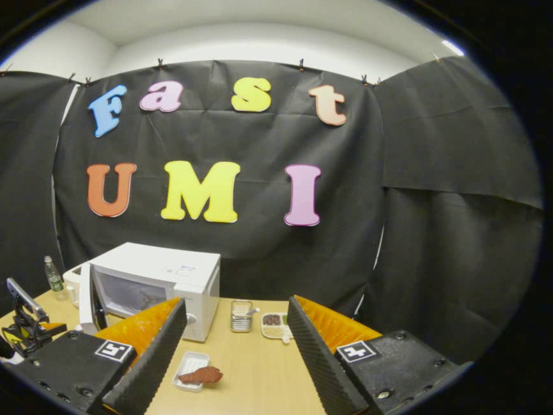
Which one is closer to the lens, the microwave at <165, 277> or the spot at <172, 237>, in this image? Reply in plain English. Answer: Looking at the microwave at <165, 277> and the spot at <172, 237>, what sits nearer the lens is the microwave at <165, 277>.
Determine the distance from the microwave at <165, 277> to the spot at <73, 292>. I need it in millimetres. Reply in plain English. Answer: The distance from the microwave at <165, 277> to the spot at <73, 292> is 391 mm.
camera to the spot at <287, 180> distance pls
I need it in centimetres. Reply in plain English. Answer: In camera coordinates, the spot at <287, 180> has a depth of 92.1 cm.
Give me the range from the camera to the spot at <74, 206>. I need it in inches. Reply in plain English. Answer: The spot at <74, 206> appears at a camera distance of 26.4 in.
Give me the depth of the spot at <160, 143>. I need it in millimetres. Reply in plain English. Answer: The range from the camera to the spot at <160, 143> is 823 mm.
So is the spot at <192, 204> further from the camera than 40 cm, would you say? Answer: yes
